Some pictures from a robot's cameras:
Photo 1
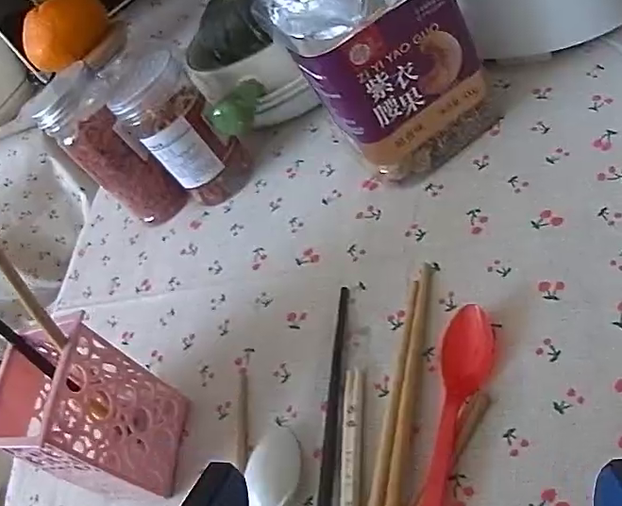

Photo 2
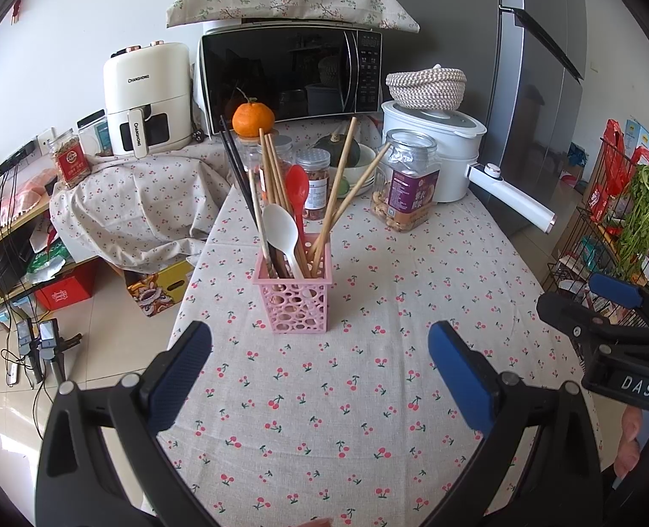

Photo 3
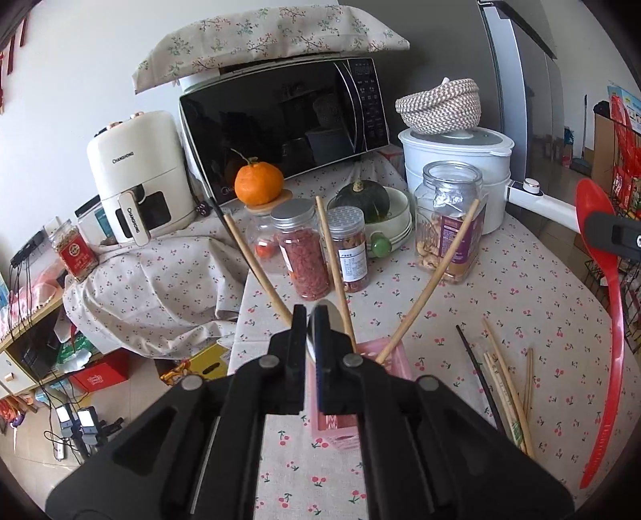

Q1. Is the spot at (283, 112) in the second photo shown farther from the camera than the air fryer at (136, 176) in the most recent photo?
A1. Yep.

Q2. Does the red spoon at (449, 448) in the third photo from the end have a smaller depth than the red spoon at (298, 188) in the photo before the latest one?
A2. Yep.

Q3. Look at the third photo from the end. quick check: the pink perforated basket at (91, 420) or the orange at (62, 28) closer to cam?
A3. pink perforated basket

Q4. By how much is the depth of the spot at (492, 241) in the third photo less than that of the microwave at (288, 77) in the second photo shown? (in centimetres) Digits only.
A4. 11.4

